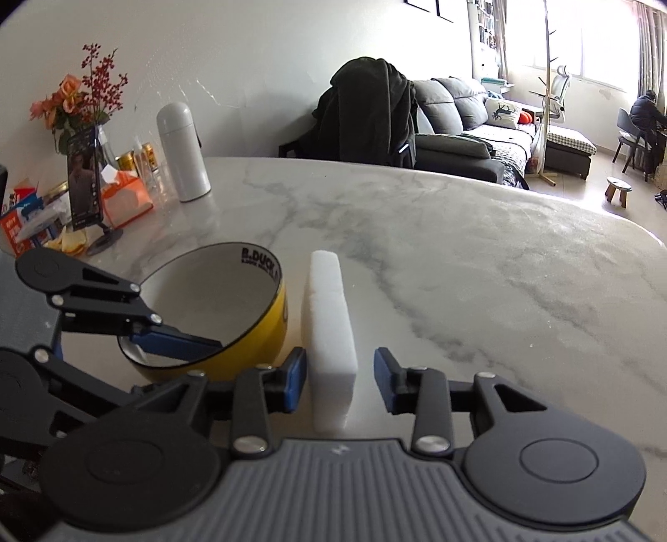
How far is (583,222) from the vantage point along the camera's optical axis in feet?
1.01

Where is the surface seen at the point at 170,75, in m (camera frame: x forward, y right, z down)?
(0.717, -0.550, -0.648)

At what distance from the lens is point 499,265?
0.27 m

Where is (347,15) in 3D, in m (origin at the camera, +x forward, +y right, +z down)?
(1.187, 0.018, -1.375)

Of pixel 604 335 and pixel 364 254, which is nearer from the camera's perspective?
pixel 604 335

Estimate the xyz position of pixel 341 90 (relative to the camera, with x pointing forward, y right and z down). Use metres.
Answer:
(0.970, -0.007, -0.674)

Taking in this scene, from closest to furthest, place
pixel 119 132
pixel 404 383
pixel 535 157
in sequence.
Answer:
pixel 404 383, pixel 119 132, pixel 535 157

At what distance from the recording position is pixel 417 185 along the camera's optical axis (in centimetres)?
42.7

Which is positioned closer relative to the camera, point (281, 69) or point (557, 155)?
point (281, 69)

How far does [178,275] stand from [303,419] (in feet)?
0.43

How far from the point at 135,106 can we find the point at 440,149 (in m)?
1.10

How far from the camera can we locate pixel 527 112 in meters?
2.49

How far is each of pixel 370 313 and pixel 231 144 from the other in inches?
40.72

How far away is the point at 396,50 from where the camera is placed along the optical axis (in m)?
1.63

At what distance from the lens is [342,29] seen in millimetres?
1209

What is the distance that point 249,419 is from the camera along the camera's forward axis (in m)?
0.07

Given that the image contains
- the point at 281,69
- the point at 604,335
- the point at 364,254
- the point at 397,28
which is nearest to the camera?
the point at 604,335

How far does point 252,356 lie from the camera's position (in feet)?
0.48

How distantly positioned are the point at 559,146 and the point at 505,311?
9.635ft

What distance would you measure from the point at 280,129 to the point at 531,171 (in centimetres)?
215.6

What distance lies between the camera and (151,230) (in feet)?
1.42

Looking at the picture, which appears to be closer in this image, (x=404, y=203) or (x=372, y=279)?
(x=372, y=279)

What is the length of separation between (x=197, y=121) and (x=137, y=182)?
1.796ft
